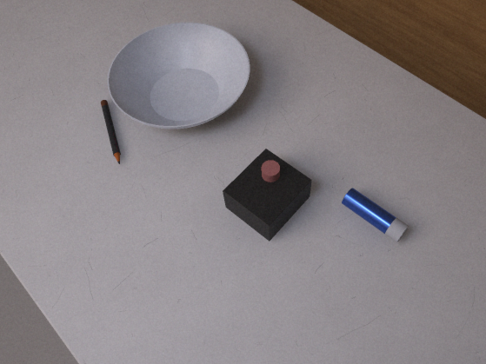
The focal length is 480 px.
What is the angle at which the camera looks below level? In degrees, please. Roughly 59 deg.
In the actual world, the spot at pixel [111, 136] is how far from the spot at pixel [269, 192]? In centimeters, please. Roughly 21 cm.
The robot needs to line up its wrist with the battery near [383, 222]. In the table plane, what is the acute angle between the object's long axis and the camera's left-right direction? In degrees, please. Roughly 43 deg.
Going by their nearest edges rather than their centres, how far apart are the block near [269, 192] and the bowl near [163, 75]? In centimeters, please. Roughly 7 cm.
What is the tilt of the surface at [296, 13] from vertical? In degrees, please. Roughly 90 deg.
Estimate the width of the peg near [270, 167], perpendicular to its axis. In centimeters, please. Roughly 2 cm.
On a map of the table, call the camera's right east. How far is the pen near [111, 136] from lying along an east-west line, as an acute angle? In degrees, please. Roughly 71 deg.
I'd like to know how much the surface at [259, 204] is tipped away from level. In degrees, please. Roughly 0 deg.
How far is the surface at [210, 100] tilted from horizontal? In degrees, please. Roughly 1 deg.
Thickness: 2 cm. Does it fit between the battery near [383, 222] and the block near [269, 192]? Yes.
